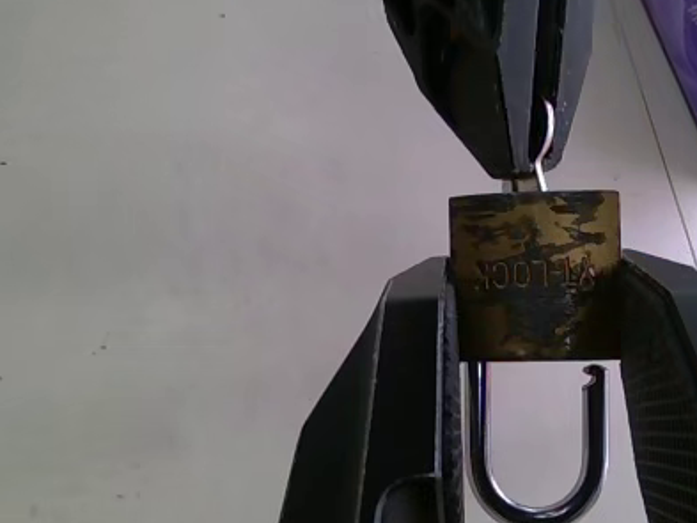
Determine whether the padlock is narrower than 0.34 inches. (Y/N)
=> N.
